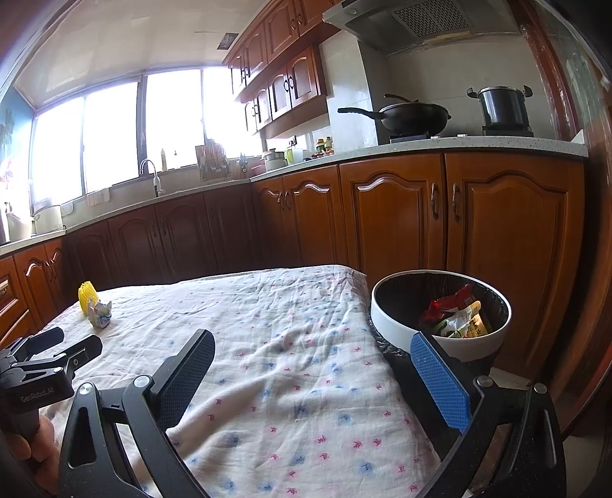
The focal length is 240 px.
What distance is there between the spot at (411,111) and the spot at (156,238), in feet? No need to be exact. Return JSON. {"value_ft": 5}
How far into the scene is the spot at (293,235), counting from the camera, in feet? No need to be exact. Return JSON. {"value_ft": 4}
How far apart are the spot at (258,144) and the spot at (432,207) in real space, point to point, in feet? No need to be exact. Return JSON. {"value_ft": 7}
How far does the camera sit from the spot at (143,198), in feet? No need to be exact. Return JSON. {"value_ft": 5}
